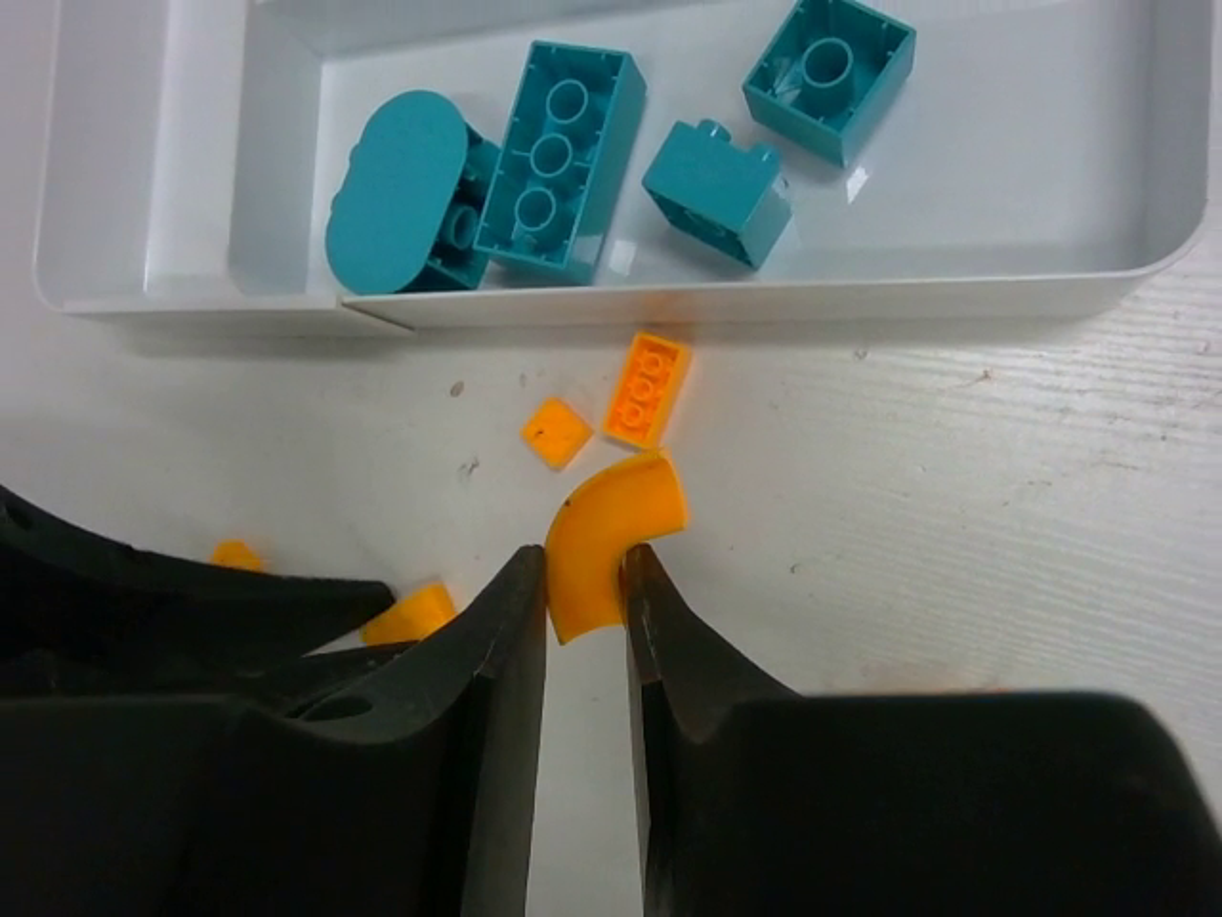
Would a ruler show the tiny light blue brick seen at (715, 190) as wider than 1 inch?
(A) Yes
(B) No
A

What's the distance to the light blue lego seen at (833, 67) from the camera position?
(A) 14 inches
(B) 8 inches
B

